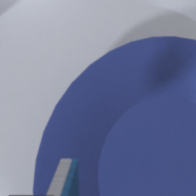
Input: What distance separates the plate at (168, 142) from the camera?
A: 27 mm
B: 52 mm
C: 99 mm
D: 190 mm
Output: D
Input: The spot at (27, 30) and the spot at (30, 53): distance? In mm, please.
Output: 14 mm
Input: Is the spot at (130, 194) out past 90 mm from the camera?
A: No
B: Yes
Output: B
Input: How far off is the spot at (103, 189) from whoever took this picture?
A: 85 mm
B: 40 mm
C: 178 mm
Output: C
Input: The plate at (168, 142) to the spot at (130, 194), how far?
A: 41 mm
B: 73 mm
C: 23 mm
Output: A
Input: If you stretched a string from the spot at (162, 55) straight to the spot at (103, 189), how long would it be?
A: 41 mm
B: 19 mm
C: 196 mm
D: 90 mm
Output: D
